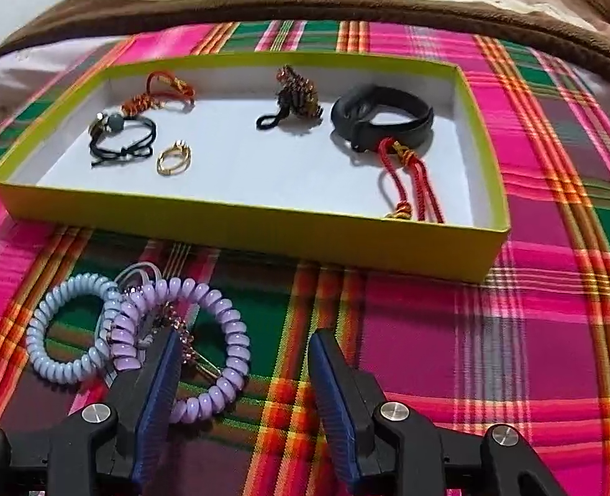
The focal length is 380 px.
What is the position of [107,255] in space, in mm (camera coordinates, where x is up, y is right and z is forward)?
(-4, -98, 173)

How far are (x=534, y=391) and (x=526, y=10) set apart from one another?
2.875 ft

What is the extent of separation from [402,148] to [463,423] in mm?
140

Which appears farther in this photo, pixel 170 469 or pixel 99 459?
pixel 170 469

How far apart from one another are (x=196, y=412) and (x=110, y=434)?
0.054 metres

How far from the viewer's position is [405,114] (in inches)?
9.29

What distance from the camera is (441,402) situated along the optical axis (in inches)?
4.95

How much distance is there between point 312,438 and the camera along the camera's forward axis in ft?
0.393

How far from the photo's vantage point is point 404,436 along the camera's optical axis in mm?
73

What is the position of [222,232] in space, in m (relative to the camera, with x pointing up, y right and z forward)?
(0.007, -0.035, 0.160)

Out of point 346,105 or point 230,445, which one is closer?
point 230,445

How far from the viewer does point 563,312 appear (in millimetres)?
143

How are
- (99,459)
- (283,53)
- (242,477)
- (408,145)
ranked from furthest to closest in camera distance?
(283,53) > (408,145) > (242,477) > (99,459)

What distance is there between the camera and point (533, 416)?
0.118 metres

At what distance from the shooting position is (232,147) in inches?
8.64

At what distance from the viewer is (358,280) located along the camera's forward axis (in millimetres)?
159

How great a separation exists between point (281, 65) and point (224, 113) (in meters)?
0.053

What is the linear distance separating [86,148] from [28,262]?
10.3cm

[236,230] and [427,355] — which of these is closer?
[427,355]

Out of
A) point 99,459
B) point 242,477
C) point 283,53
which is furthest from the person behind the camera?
point 283,53

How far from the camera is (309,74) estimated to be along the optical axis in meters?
0.245

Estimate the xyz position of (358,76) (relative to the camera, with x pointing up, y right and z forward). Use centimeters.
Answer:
(11.5, 4.0, 23.9)

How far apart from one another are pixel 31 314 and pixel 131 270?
0.058m
